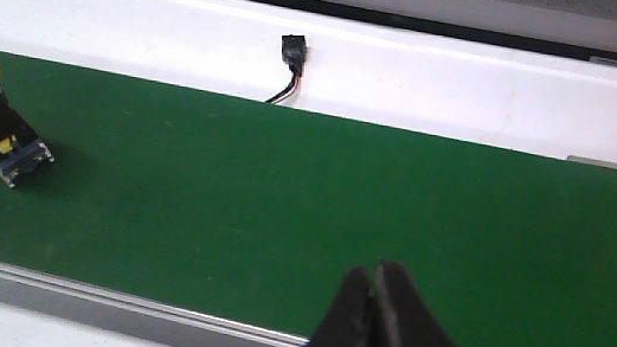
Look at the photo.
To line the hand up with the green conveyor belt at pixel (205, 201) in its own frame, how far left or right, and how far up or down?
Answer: Move the gripper 10.3 cm to the left and 7.8 cm down.
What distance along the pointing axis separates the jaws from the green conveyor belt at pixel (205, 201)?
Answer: Still 21.4 cm.
